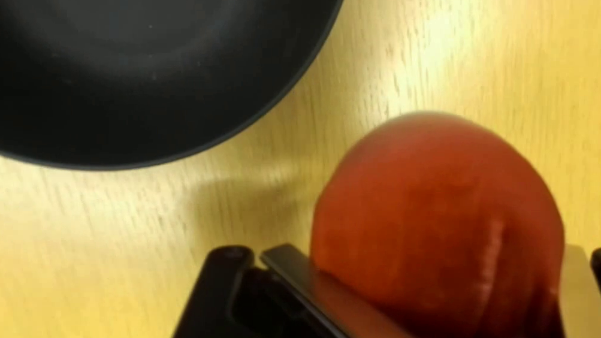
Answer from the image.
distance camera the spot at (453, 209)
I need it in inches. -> about 3.7 in
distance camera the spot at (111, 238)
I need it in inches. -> about 9.5 in
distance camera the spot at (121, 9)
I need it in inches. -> about 8.1 in
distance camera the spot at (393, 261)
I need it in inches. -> about 3.8 in
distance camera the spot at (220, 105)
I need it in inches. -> about 7.3 in
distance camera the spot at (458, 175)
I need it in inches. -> about 3.8 in
